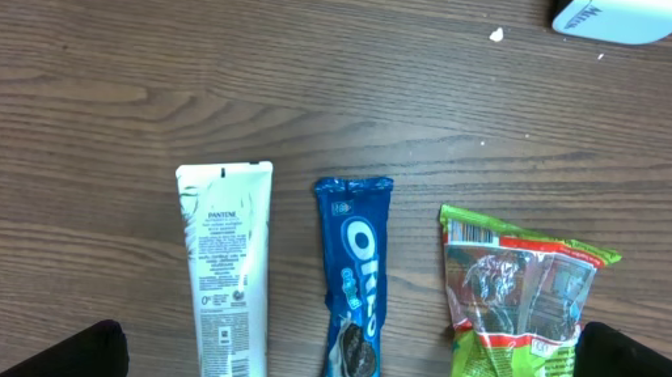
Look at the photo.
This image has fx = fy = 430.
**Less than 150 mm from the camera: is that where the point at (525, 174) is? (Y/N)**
N

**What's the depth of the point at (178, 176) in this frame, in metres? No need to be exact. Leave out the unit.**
0.35

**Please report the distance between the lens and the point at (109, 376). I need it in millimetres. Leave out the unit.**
89

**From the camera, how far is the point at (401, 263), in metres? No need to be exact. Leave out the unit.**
0.36

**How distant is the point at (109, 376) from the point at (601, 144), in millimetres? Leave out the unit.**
386

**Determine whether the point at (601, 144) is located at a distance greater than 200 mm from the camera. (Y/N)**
Y

